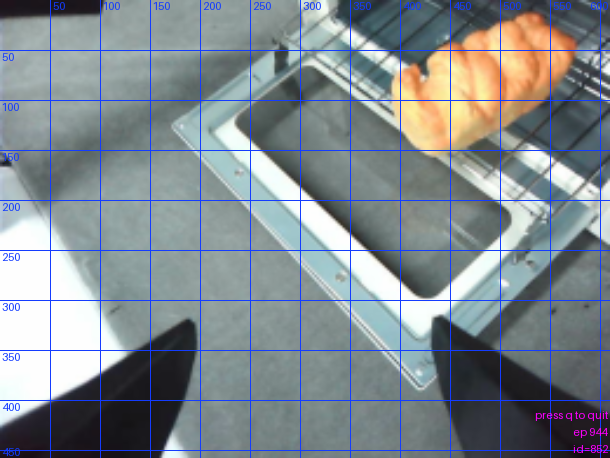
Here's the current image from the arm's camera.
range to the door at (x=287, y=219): 31.7 centimeters
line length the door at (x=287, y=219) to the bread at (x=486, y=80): 15.8 centimeters
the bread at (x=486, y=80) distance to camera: 24.3 centimeters
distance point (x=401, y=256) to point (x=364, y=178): 7.7 centimeters
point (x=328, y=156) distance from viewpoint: 38.7 centimeters
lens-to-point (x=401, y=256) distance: 33.6 centimeters
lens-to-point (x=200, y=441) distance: 30.1 centimeters
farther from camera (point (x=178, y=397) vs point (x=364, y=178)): Point (x=364, y=178)
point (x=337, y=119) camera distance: 40.3 centimeters
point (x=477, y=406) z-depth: 9.4 centimeters
